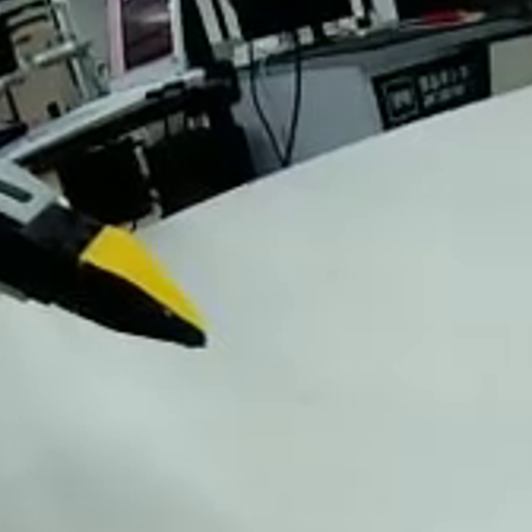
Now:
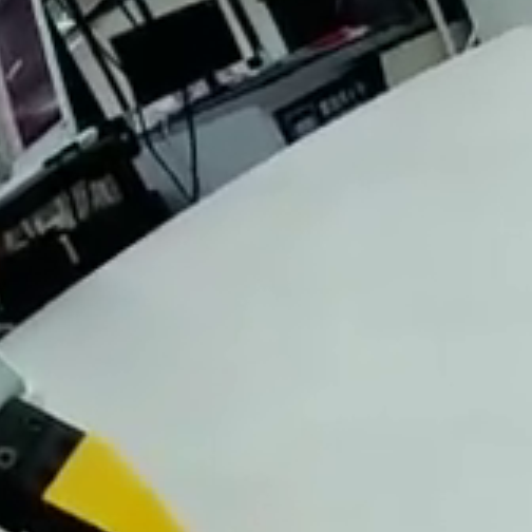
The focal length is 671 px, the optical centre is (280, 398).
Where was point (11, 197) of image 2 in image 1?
[103, 121]
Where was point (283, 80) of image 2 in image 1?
[388, 48]
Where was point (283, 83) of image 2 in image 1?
[388, 51]
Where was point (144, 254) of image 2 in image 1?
[227, 207]
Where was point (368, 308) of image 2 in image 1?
[450, 339]
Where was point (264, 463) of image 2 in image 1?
[329, 476]
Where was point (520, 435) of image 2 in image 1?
out of view
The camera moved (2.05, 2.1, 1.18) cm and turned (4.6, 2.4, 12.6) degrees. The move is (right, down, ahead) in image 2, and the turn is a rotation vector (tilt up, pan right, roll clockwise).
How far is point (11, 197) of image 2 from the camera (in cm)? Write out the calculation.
Same point in image 1: (103, 121)
Lens distortion: too large to triangulate
Estimated depth: about 65.8 cm
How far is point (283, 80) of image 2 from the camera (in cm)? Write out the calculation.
Same point in image 1: (388, 48)
Lens distortion: too large to triangulate
Estimated depth: about 196.9 cm
